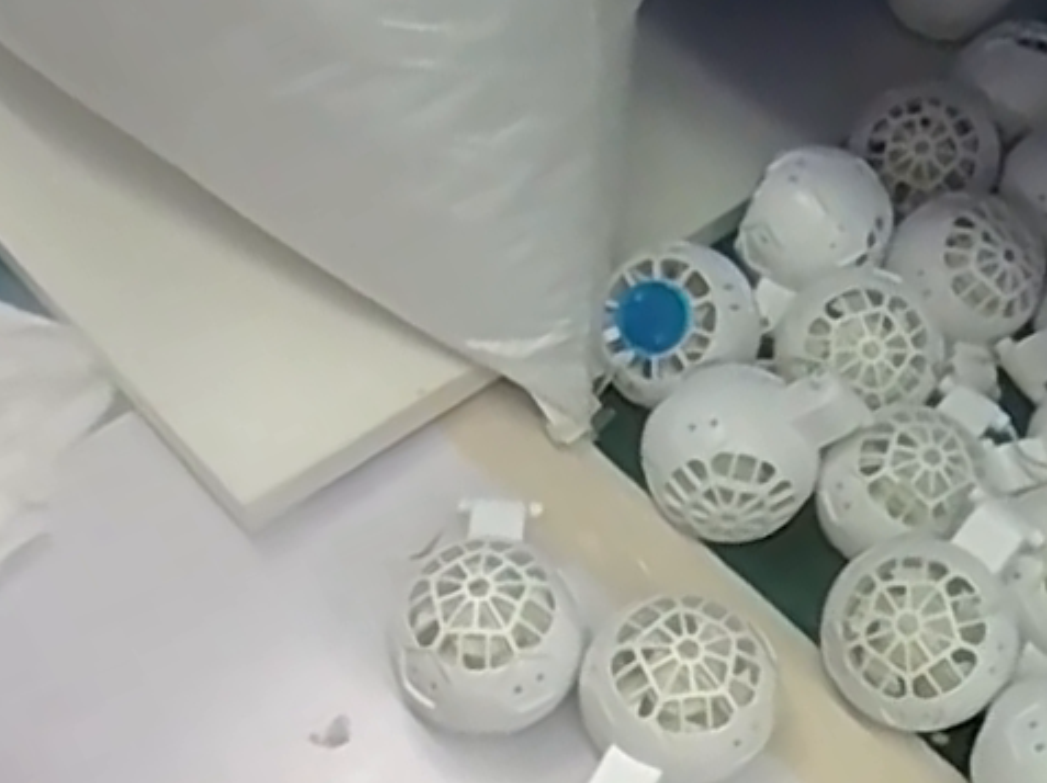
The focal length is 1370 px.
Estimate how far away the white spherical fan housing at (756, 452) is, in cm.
49.6
